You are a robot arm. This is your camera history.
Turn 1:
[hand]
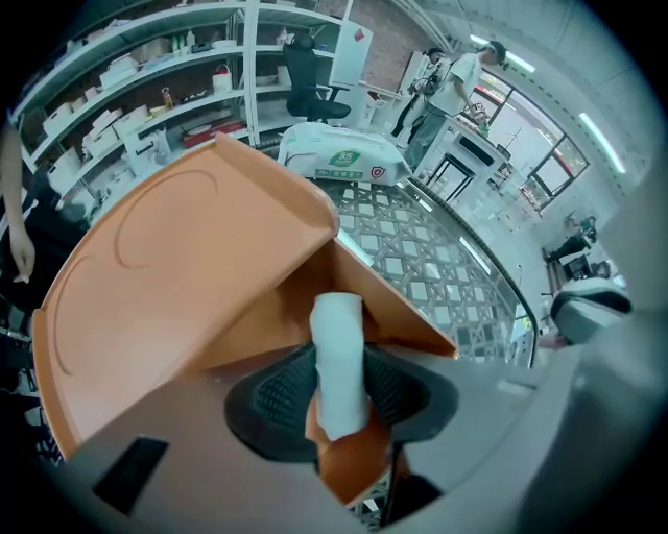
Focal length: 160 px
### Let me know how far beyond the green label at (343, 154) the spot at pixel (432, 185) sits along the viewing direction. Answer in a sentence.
My estimate is 154.2 cm.

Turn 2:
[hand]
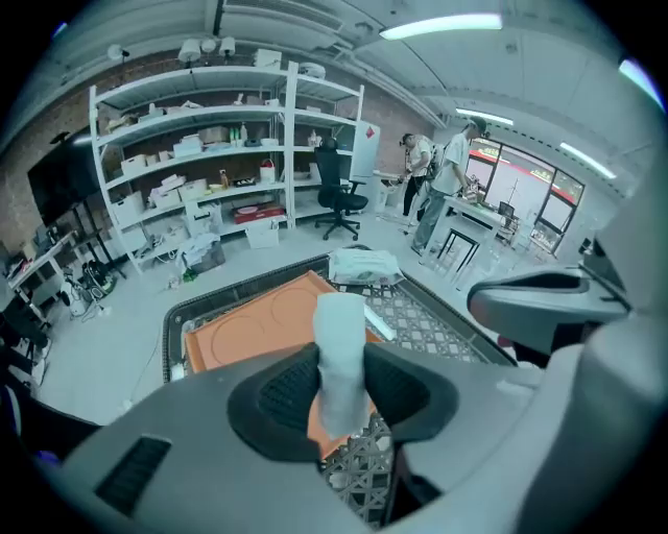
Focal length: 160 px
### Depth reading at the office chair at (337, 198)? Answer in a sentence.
It's roughly 173.6 cm from the lens.

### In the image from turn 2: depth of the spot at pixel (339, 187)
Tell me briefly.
156.5 cm from the camera.

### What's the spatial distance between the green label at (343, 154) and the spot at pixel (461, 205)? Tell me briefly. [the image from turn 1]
Approximately 234.1 cm.

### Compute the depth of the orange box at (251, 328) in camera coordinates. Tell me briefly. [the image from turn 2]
Roughly 21.5 cm.

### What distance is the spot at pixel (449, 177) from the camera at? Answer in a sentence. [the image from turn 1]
It's 198.3 cm away.

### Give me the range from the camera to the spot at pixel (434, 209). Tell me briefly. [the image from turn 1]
Maybe 24.3 cm.

